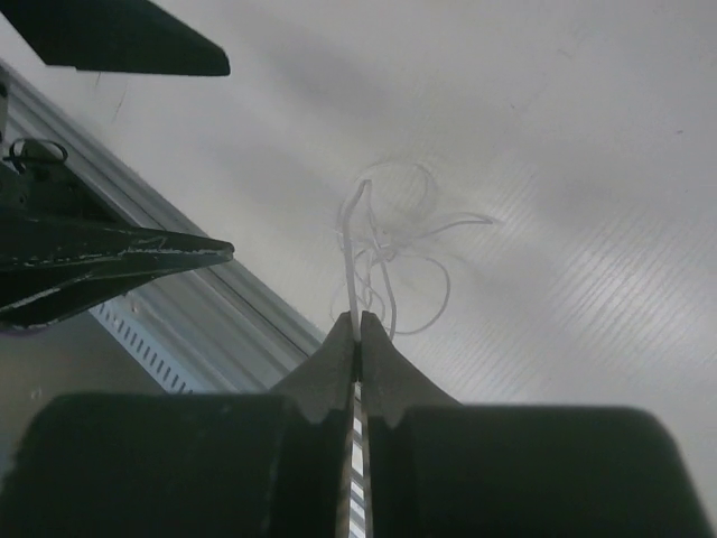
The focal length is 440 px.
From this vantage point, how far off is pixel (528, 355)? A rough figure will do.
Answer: 31 cm
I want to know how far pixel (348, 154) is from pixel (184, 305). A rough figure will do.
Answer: 22 cm
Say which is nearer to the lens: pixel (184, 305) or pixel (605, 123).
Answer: pixel (605, 123)
